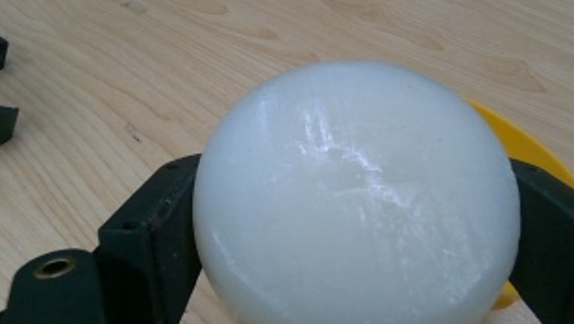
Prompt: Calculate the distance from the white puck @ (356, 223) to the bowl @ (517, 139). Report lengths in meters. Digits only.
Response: 0.12

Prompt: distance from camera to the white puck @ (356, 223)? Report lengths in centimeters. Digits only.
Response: 7

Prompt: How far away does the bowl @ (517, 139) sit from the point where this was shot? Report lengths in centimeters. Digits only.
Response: 15

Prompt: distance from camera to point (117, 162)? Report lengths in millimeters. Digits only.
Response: 233

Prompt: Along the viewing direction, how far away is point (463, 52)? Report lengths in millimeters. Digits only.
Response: 257

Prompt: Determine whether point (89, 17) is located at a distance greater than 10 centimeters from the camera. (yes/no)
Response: Yes.

